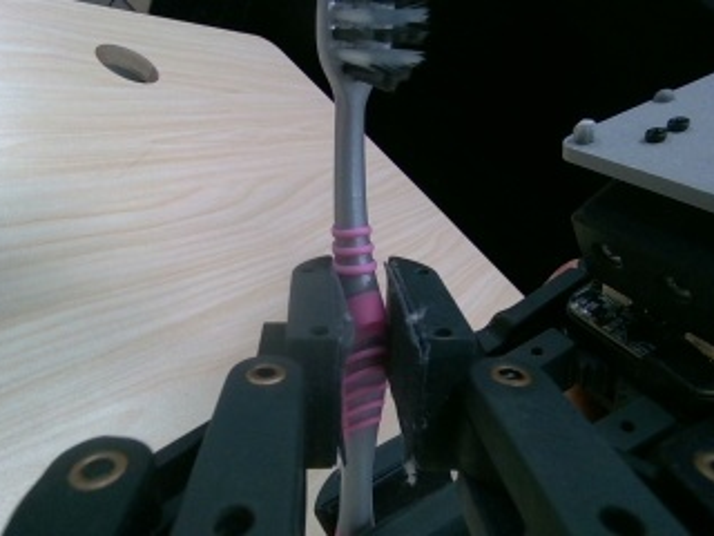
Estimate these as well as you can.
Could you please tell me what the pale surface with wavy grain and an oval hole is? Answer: A light wooden tabletop.
How far from the camera would you say the grey-and-pink plastic toothbrush @ (367, 316) is? Roughly is fine. Answer in a sentence. Answer: The z-distance from the camera to the grey-and-pink plastic toothbrush @ (367, 316) is 10 centimeters.
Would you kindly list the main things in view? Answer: A toothbrush, black gripper jaws, a wooden tabletop and a grey plate.
Work out how far the spot at (213, 126) is from the camera's viewpoint. Roughly is fine. Answer in a sentence. Answer: The spot at (213, 126) is at a depth of 38 centimeters.
distance from camera to the spot at (112, 409)? Roughly is fine. Answer in a sentence. Answer: The distance between the lens and the spot at (112, 409) is 19 centimeters.
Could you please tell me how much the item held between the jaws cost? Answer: Sorry, I can't tell its price from the photo.
